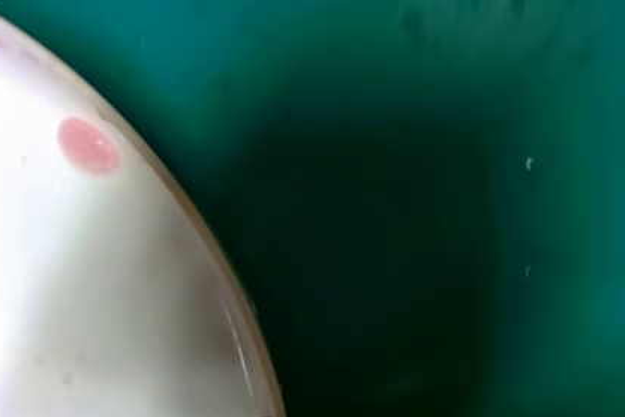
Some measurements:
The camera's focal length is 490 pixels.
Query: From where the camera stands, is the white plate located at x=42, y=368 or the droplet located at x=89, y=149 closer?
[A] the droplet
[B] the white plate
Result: [A]
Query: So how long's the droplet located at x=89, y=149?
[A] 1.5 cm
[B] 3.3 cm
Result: [A]
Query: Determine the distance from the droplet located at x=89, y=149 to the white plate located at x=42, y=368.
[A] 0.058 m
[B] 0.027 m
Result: [A]
